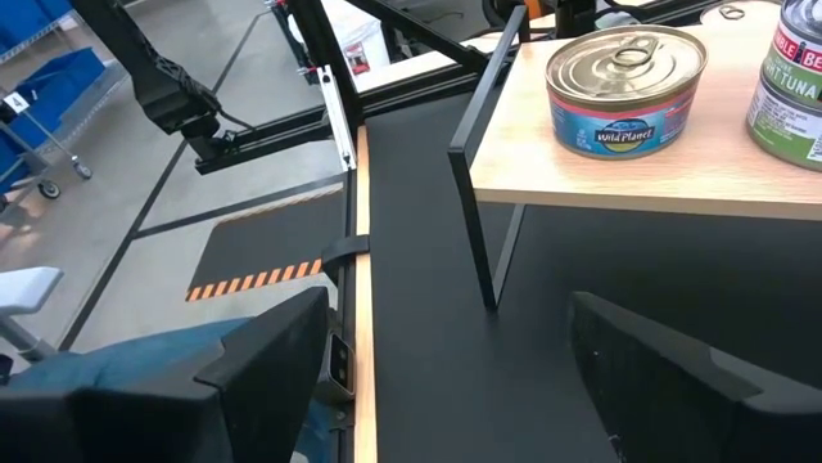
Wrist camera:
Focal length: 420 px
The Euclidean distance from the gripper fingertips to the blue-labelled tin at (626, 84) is 0.193 m.
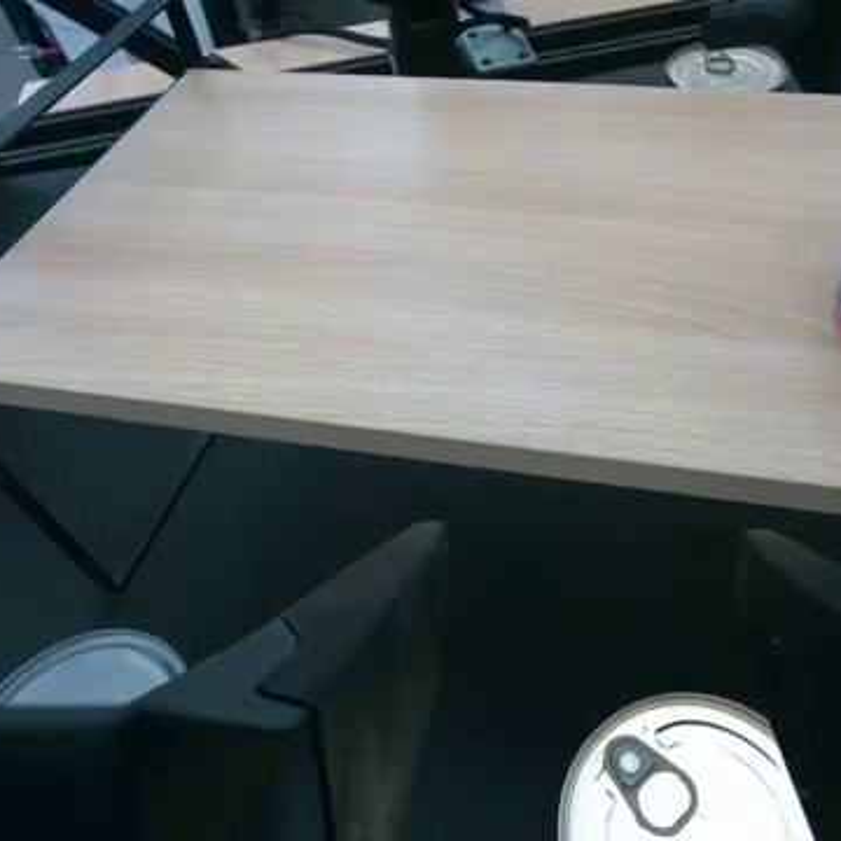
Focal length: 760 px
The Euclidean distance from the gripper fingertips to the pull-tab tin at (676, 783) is 0.171 m.
